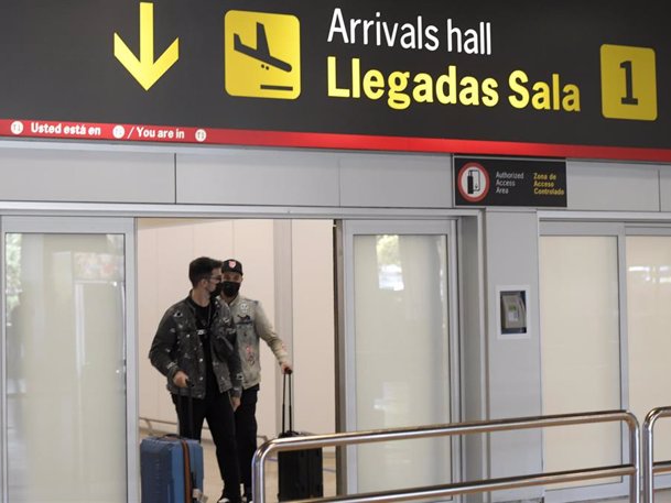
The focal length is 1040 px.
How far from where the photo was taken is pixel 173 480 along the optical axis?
5.79 m

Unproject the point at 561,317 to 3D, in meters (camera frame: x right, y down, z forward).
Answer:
(1.64, 0.48, 7.51)

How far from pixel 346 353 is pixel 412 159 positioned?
1344 millimetres

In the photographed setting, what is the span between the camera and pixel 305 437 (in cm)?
436

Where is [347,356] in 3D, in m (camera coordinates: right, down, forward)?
(0.08, 0.68, 6.78)

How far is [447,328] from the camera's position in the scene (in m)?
7.09

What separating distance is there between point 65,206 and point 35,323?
2.28 feet

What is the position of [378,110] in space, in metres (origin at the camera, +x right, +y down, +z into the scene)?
(0.28, -0.90, 6.64)

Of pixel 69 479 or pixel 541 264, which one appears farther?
pixel 541 264

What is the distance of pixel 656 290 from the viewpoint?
7931 millimetres

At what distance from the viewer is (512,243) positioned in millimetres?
7056

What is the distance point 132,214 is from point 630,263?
12.6 feet

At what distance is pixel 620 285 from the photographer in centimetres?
769

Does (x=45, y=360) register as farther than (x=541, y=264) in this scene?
No

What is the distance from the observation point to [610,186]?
7.38 metres

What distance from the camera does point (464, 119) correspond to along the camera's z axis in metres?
6.89

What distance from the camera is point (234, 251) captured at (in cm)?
1035

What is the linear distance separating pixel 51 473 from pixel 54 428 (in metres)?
0.26

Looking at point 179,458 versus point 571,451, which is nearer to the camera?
point 179,458

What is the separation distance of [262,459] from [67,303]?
2.28m

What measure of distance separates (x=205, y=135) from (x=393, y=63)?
1.38 m
